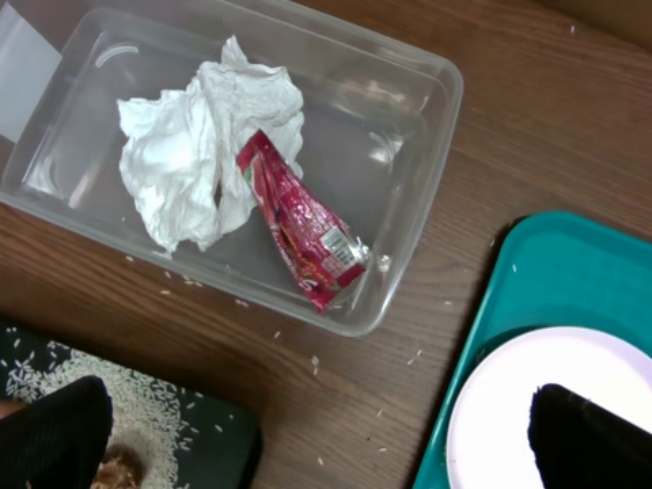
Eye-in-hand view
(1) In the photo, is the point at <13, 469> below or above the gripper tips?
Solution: In the photo, the point at <13, 469> is below the gripper tips.
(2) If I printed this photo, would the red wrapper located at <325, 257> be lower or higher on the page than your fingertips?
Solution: The red wrapper located at <325, 257> is higher in the photo.
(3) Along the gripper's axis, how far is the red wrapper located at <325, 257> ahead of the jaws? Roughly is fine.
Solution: I'd say 9 inches.
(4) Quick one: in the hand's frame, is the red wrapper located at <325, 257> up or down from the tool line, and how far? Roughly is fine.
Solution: The gripper should go 3 inches down.
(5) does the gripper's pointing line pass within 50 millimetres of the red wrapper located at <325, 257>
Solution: nope
